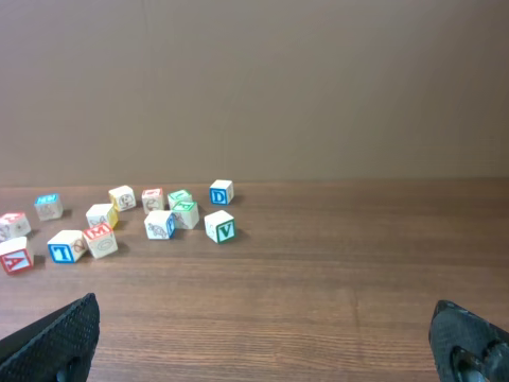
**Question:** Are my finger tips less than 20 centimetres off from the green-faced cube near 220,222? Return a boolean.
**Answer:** false

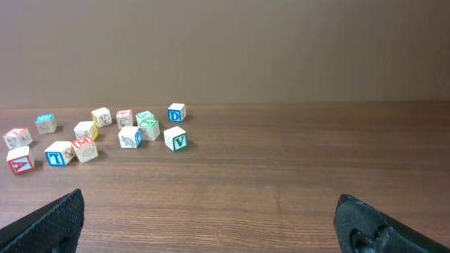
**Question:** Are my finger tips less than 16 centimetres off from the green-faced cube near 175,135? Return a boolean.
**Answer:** false

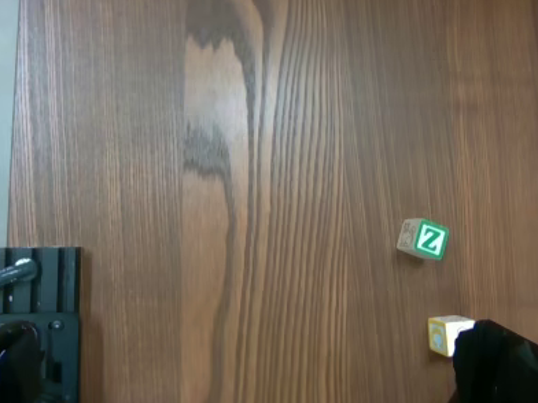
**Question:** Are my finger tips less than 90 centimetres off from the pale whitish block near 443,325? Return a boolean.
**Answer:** true

